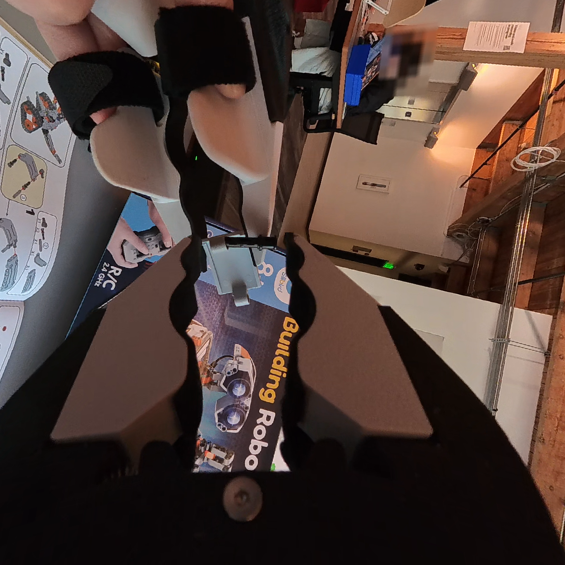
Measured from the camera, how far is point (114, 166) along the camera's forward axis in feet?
0.387

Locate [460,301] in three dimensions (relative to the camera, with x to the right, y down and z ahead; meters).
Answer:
(2.181, 0.217, 4.471)

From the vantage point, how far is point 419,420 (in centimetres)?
7.0

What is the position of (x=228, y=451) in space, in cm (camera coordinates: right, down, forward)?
(-5.4, 16.0, 32.1)

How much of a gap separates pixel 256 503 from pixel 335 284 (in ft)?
0.214

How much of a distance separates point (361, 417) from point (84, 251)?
1.051ft

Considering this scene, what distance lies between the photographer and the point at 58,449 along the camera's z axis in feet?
0.190

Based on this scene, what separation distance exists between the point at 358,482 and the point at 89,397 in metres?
0.054

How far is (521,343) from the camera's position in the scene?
4357 millimetres

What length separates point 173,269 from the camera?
10.5 cm

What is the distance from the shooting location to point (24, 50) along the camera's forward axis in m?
0.202

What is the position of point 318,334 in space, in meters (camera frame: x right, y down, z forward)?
(0.008, 0.013, 0.087)

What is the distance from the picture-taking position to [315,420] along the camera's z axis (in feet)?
0.239

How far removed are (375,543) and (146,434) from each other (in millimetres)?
43

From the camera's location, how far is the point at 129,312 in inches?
3.47

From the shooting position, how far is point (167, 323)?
0.281ft
